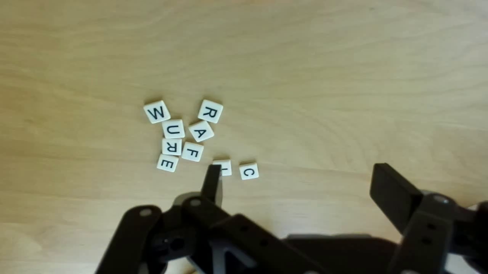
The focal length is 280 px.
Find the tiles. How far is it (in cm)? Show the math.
Pixel: (192, 151)
Edge pixels: (183, 149), (201, 154)
Apparent span = sqrt((201 - 183)^2 + (154 - 149)^2) = 19 px
Real span ≈ 1.9 cm
Distance from the camera = focal length * real span / apparent span = 280 * 1.9 / 19 = 28.0 cm
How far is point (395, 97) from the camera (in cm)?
26.4
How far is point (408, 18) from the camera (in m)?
0.224
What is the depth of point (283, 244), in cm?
8.3
